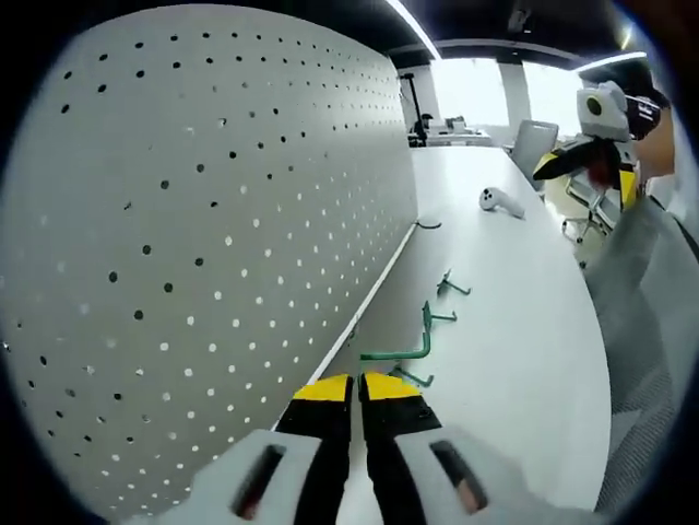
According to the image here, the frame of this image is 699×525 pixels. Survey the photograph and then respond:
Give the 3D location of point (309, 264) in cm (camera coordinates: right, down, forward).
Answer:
(-4.0, -0.3, 21.1)

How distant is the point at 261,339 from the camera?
0.169 metres

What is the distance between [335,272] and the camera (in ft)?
0.822

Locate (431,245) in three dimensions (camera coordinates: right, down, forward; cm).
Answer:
(15.0, -4.1, 42.0)

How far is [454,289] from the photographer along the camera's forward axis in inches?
12.24

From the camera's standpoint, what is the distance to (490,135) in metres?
3.885

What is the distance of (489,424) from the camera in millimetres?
148

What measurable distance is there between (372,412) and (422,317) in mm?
230

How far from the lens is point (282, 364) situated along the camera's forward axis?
0.630 ft

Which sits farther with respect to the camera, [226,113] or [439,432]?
[226,113]

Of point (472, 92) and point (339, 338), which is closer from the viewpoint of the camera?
point (339, 338)

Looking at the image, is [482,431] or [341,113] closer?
[482,431]

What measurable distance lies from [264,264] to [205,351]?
0.079 metres

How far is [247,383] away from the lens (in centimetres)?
15.6

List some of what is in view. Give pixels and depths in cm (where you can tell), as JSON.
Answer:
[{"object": "white pegboard mounting plate", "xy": [208, 230], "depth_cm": 12.2}, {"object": "white table", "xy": [501, 361], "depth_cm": 19.8}, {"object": "small black hook", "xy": [429, 226], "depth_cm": 48.2}, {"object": "green hook assembly", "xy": [395, 354]}, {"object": "white controller", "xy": [500, 200], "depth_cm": 46.1}]

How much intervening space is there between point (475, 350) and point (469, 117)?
563.7cm

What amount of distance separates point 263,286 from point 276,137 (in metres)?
0.117

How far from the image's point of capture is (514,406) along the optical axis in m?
0.152
